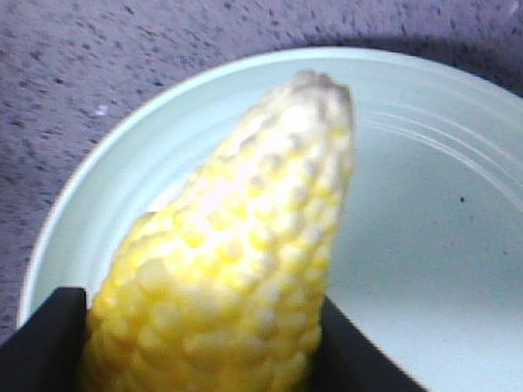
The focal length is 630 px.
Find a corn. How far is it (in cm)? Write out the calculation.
Pixel: (195, 368)
Endpoints: (110, 273), (318, 312)
Size in the image = √((318 - 110)² + (312 - 273)²) = 212 px
Physical size ≈ 3.4 cm
Distance from the camera = focal length × physical size / size in the image = 630 × 3.4 / 212 = 10.1 cm
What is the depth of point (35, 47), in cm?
25.4
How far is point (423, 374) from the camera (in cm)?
20.5
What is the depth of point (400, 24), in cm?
21.2
